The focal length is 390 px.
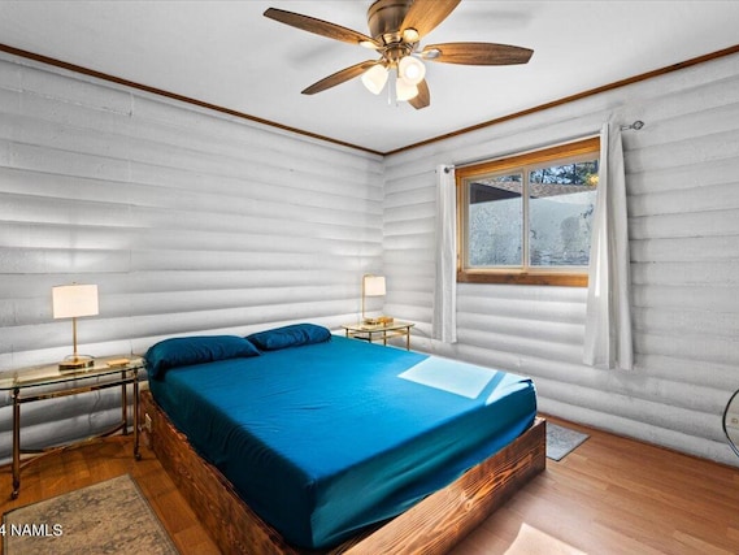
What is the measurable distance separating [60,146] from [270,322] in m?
2.14

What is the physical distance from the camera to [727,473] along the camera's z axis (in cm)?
247

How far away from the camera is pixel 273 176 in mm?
3936

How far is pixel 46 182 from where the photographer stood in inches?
107

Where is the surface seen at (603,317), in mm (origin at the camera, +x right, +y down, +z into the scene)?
(1773, 304, 2971)

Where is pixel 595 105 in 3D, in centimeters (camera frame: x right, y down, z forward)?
(182, -138, 315)

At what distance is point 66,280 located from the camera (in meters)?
2.79

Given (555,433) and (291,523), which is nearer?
(291,523)

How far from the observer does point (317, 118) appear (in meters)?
3.76

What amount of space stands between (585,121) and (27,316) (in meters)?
4.37

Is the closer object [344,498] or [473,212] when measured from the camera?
[344,498]

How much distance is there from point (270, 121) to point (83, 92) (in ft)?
4.85

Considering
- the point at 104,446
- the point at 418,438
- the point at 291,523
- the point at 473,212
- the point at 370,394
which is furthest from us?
the point at 473,212

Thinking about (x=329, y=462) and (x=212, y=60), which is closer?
(x=329, y=462)

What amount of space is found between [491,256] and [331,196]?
1861 mm

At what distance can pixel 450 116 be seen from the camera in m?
3.70

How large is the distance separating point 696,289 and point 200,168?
155 inches

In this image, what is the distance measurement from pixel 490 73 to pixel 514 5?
0.74 m

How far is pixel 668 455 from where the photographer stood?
2.70 metres

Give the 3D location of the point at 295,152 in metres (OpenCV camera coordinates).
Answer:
(-0.77, -1.30, 4.10)

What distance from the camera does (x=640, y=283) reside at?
2923 mm

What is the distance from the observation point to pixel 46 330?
2.71m

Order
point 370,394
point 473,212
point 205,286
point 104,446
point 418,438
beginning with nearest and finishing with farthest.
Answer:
point 418,438 → point 370,394 → point 104,446 → point 205,286 → point 473,212
